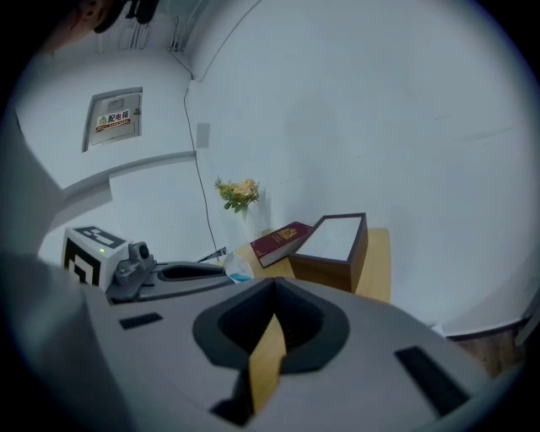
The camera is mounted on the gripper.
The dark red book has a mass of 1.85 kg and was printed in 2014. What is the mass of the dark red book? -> The mass of the dark red book is 1.85 kg.
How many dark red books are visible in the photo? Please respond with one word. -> One
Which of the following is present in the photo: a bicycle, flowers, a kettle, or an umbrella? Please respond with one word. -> Flowers
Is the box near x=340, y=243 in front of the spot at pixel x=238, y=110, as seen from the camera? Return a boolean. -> true
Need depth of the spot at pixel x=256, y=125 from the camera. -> approx. 528 mm
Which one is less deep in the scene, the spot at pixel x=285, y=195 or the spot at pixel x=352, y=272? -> the spot at pixel x=352, y=272
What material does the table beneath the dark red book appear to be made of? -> Light-coloured wood
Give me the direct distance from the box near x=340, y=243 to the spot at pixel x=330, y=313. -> approx. 334 mm
